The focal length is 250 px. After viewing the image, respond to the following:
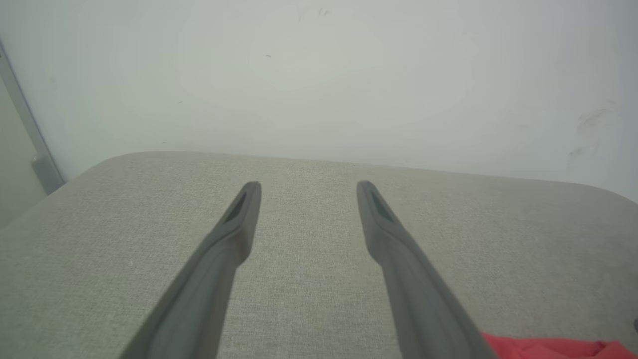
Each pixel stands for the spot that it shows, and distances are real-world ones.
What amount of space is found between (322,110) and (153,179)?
379 mm

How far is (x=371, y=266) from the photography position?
0.869 ft

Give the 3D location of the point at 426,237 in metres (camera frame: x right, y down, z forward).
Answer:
(0.138, 0.084, 0.307)

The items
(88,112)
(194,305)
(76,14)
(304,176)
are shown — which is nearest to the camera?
(194,305)

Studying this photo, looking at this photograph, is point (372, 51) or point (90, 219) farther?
point (372, 51)

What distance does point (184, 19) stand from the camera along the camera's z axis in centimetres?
49.8

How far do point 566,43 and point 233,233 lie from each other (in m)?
0.782

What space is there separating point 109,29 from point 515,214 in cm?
84.8

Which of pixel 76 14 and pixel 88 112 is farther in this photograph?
pixel 88 112

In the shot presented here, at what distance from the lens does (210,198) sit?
1.120 feet

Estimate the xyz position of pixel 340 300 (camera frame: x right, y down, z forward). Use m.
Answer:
(0.021, 0.123, 0.230)

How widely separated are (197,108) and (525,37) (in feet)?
2.485

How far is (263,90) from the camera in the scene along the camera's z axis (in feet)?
1.878

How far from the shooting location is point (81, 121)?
0.618m

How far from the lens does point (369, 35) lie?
20.16 inches

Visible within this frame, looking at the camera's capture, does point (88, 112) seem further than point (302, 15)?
Yes

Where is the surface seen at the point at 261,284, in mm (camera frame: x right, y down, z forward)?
(-54, 111, 236)

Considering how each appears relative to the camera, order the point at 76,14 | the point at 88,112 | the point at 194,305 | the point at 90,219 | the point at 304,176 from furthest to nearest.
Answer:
the point at 88,112, the point at 76,14, the point at 304,176, the point at 90,219, the point at 194,305

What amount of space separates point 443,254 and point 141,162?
49.3 centimetres

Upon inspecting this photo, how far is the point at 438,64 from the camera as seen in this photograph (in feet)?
1.769

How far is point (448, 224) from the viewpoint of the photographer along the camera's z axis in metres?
0.334

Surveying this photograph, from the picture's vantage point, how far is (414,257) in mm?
67

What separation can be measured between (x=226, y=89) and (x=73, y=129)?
1.474 feet
